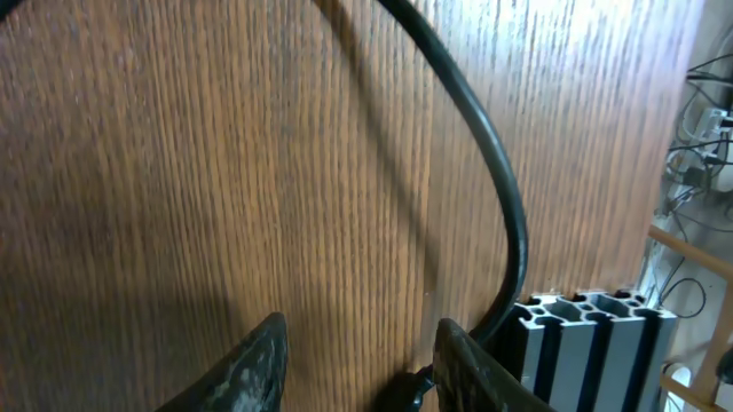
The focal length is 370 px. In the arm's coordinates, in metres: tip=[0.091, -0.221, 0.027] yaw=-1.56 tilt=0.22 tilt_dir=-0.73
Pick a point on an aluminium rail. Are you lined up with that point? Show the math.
Aluminium rail: at (584, 337)
Where the gripper would land: (347, 272)
Gap right in the image ≈ 0.084 m
Gap up in the image ≈ -0.023 m
Image right, in the arm's axes = (cos(yaw), sin(yaw)) = (cos(-1.56), sin(-1.56)) = (0.011, -1.000)
Image up, in the arm's axes = (-sin(yaw), cos(yaw)) = (1.000, 0.011)
Move = gap right · image right + gap up · image up = 0.084 · (0.011, -1.000) + (-0.023) · (1.000, 0.011) = (-0.022, -0.084) m
Target = tip + move = (0.091, -0.221) + (-0.022, -0.084) = (0.069, -0.305) m
Length of the move = √((-0.022)² + (-0.084)²) = 0.087 m
Lined up (within 0.02 m)? 0.087 ≥ 0.02, so no
